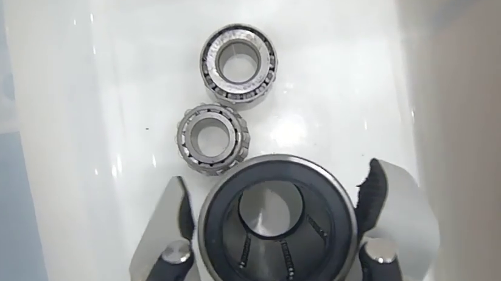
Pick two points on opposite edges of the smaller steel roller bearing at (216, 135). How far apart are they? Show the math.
Actual size ≈ 3.6 cm
Edges: (180, 152), (246, 123)
Apparent size = √((246 - 180)² + (152 - 123)²) = 72 px
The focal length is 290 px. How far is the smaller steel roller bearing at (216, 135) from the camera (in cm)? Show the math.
Depth = focal length · actual size / apparent size = 290 · 3.6 / 72 = 14.5 cm
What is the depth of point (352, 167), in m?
0.157
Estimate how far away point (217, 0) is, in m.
0.155
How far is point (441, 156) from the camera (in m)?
0.143
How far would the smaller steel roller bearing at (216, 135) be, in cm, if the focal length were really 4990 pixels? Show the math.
Depth = focal length · actual size / apparent size = 4990 · 3.6 / 72 = 249.5 cm
